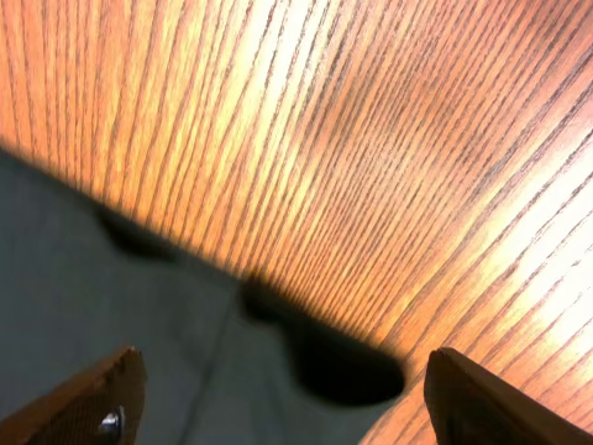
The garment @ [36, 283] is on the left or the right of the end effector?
From what I can see, left.
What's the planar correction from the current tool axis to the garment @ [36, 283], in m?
Go 0.164 m to the left and 0.075 m down.
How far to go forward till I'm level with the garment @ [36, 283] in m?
0.147 m along the approach axis.
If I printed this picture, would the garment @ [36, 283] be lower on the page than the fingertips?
No.
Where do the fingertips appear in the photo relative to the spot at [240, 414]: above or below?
The fingertips appear above the spot at [240, 414] in the photo.
